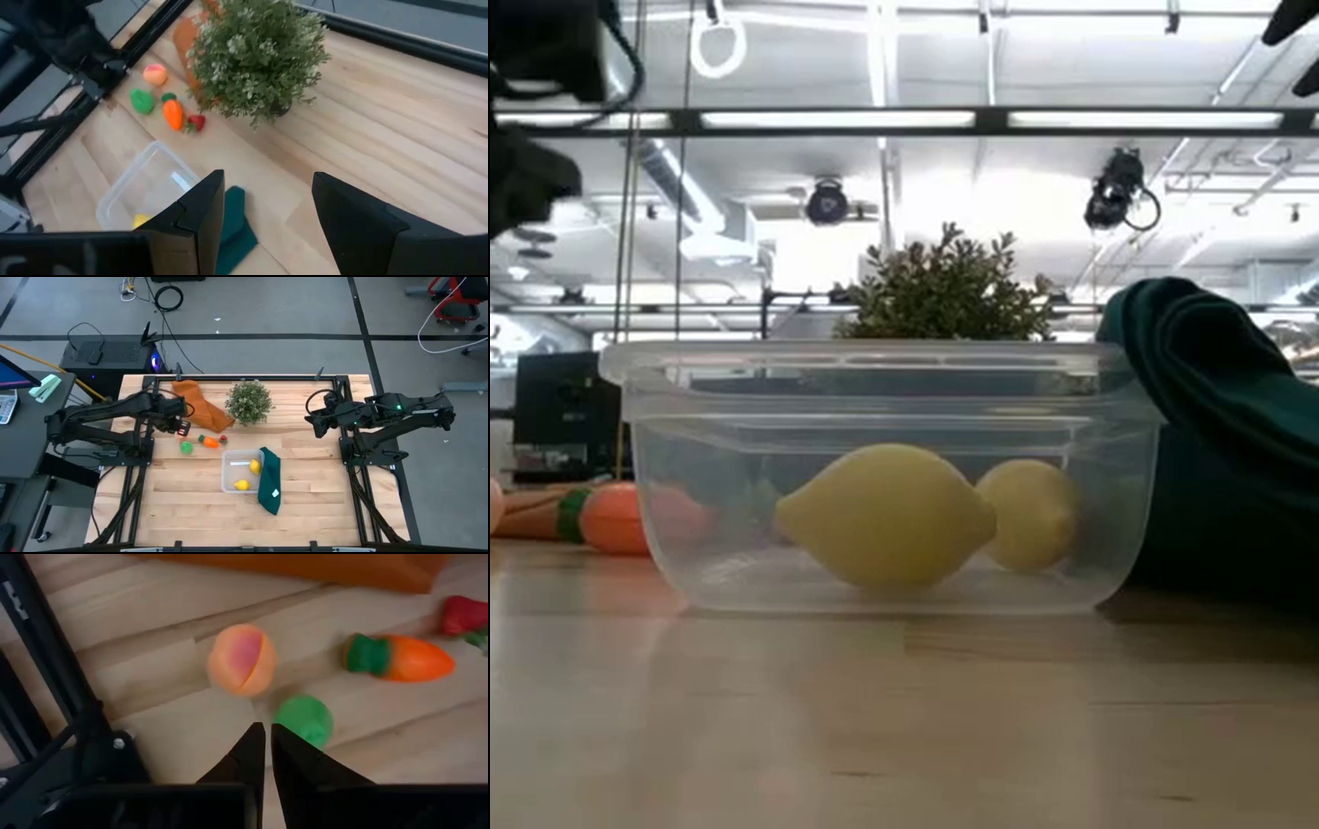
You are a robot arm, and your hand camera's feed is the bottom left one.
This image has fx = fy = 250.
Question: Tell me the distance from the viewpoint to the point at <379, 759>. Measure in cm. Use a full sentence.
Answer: The depth at the point at <379, 759> is 25.0 cm.

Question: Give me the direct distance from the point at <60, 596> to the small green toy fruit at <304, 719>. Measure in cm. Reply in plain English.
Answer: Straight-line distance, the point at <60, 596> to the small green toy fruit at <304, 719>: 22.3 cm.

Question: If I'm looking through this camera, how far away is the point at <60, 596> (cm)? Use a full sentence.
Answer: The point at <60, 596> has a depth from the camera of 20.2 cm.

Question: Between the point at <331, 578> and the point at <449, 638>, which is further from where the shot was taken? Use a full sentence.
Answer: Between the point at <331, 578> and the point at <449, 638>, the one that lies farther from the camera is the point at <449, 638>.

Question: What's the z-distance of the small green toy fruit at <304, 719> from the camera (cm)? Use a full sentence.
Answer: Along the camera's viewing axis, the small green toy fruit at <304, 719> is 19.1 cm out.

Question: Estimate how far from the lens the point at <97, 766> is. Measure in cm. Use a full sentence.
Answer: The z-distance from the camera to the point at <97, 766> is 21.0 cm.

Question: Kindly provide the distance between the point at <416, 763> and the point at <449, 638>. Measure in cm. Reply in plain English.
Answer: Straight-line distance, the point at <416, 763> to the point at <449, 638>: 12.6 cm.

